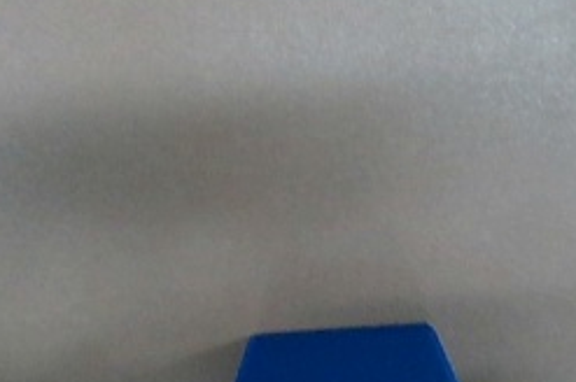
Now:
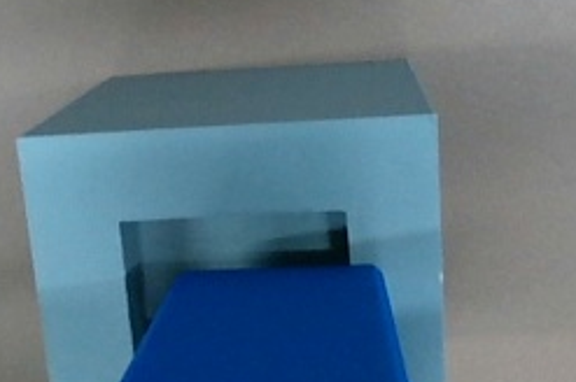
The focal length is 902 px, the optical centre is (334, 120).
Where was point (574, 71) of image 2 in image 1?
out of view
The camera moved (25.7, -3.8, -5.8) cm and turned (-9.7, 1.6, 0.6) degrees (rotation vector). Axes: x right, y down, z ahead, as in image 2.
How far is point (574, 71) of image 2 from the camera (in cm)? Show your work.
In image 1: out of view, so can't triangulate
Estimated depth ~ 27.0 cm
